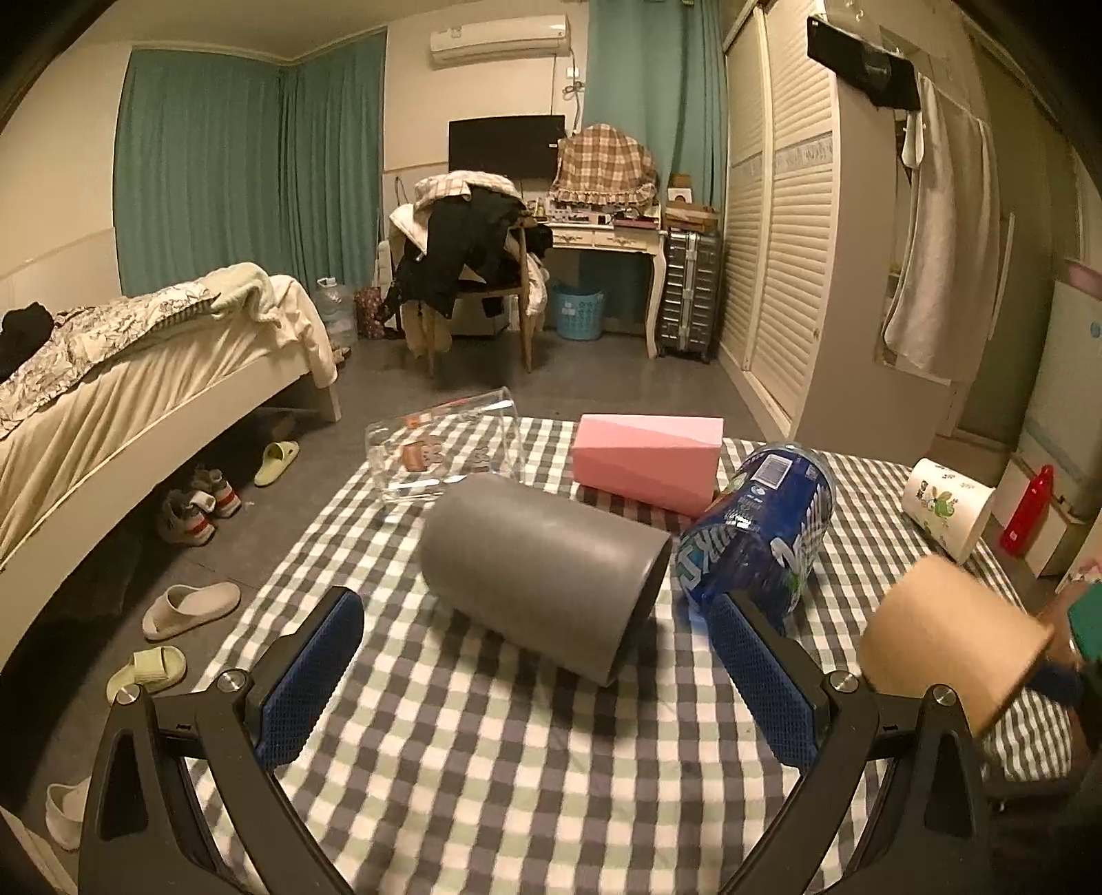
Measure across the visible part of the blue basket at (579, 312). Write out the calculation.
True span ≈ 29.1 cm
Opposite edges: (554, 311), (602, 315)
Apparent span = sqrt((602 - 554)^2 + (315 - 311)^2) = 48 px
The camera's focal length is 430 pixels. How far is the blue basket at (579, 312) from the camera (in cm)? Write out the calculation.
Distance = focal length * true span / apparent span = 430 * 29.1 / 48 = 260.7 cm
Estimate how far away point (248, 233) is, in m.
2.293
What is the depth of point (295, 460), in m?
1.322
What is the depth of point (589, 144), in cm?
195.8
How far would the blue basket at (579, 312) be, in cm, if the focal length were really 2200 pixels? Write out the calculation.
Distance = focal length * true span / apparent span = 2200 * 29.1 / 48 = 1333.8 cm
